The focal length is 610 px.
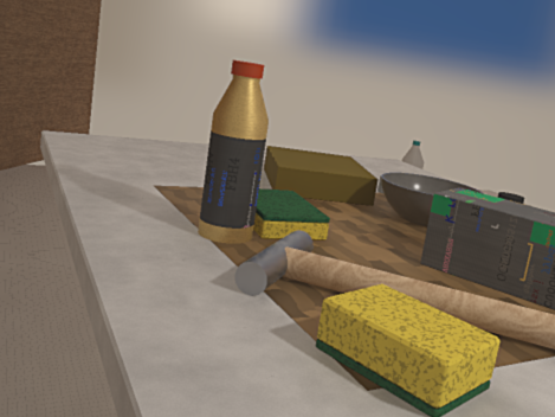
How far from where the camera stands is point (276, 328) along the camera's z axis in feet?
1.396

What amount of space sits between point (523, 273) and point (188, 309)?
304 millimetres

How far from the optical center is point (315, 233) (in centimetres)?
63.2

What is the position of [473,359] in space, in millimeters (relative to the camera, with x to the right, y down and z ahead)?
(114, 88, 350)

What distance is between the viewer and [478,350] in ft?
1.158

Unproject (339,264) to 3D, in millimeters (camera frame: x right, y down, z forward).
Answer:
(50, 46, 496)

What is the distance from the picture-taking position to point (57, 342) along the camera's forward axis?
2.281m

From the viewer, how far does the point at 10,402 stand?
191.8cm

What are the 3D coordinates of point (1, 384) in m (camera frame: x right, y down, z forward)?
(-0.838, 0.536, 2.000)

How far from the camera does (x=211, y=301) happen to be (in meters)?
0.456

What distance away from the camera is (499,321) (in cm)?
44.9

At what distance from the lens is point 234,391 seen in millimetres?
344

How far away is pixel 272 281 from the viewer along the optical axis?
0.480 meters
